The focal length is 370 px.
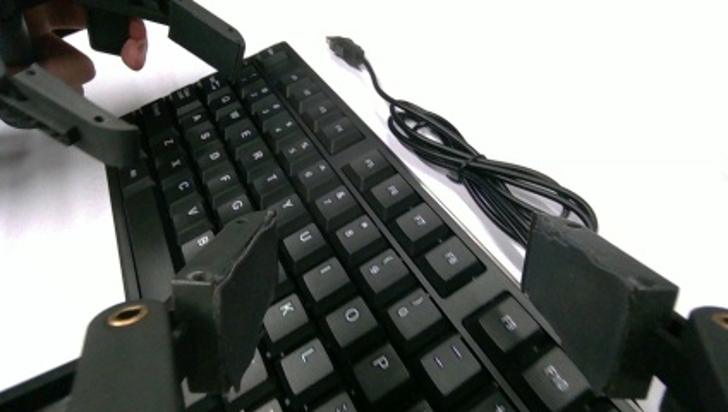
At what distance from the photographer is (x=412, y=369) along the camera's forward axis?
11.6 cm

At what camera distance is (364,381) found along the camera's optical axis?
11.3 cm

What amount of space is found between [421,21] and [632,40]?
0.136 metres

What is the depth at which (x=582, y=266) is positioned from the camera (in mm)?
73

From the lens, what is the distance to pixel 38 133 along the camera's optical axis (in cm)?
25.5

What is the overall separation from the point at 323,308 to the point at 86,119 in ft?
0.362

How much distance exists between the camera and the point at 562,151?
18.3cm

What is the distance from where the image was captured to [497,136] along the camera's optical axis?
7.71 inches

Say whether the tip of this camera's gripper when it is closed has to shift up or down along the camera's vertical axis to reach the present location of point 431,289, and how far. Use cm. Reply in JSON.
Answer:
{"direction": "down", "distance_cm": 2.2}

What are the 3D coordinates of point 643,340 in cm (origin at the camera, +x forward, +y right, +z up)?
(6.3, 4.8, -2.3)

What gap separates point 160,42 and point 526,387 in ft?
1.143

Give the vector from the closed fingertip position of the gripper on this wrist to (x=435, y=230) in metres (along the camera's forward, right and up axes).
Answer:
(0.027, 0.018, -0.003)

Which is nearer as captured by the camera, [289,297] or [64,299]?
[289,297]

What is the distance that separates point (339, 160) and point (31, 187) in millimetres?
192

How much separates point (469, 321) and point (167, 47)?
0.311 m

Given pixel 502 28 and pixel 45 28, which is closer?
pixel 45 28

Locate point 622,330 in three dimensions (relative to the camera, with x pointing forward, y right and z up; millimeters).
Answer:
(64, 44, -21)

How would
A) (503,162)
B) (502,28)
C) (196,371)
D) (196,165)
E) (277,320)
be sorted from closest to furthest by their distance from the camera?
1. (196,371)
2. (277,320)
3. (503,162)
4. (196,165)
5. (502,28)

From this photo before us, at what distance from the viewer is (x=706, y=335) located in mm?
56

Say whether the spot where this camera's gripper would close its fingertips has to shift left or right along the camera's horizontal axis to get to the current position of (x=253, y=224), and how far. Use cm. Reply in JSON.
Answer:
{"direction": "left", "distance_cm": 3.3}

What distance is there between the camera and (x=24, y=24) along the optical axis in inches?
6.42

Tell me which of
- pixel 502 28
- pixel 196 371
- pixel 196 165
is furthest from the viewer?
pixel 502 28

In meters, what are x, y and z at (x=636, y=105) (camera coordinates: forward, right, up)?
(0.196, 0.144, 0.053)

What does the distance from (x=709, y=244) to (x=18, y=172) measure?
36.3 cm

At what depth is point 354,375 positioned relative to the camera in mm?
115

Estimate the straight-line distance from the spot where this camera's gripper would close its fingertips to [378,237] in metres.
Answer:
0.030

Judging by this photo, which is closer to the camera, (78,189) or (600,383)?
(600,383)
